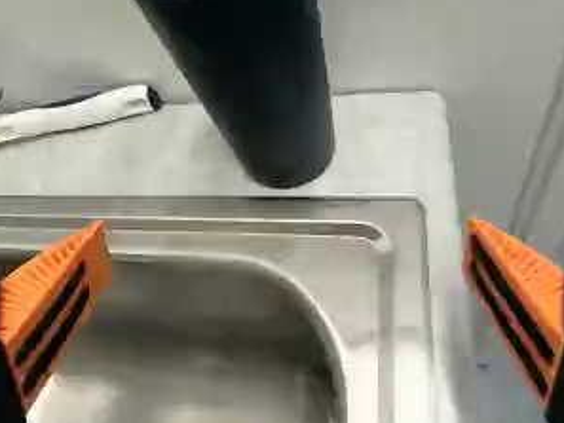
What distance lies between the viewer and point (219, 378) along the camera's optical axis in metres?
0.430

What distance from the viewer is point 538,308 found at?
0.133 m

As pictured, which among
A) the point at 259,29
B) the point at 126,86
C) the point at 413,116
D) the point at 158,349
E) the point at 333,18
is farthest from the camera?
the point at 158,349

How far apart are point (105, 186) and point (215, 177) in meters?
0.088

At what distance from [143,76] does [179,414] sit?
29.4 centimetres

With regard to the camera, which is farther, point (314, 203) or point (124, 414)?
point (124, 414)

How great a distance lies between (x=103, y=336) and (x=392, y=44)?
1.216ft

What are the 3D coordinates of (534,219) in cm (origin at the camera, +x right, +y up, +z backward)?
(26.5, -0.6, -48.2)

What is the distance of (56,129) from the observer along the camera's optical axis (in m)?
0.380

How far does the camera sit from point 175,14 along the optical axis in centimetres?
17.9

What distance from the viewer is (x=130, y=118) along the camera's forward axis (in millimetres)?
378

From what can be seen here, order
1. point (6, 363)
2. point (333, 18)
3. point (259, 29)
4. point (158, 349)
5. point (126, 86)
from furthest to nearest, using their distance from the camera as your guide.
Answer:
point (158, 349), point (126, 86), point (333, 18), point (259, 29), point (6, 363)

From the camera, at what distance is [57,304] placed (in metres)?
0.150

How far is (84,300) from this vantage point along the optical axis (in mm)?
173

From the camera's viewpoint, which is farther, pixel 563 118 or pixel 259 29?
pixel 563 118

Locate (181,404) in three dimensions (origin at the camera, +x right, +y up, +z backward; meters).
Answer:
(-0.089, -0.167, -0.434)

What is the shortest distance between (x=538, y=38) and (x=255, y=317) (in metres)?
0.271

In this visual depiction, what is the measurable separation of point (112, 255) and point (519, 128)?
1.068 feet

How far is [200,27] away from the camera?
0.184 m

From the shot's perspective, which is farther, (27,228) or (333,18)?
(27,228)

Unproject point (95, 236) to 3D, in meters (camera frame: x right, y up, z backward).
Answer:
(-0.072, -0.009, -0.179)

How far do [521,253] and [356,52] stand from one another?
7.87 inches

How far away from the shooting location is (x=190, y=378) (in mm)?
442
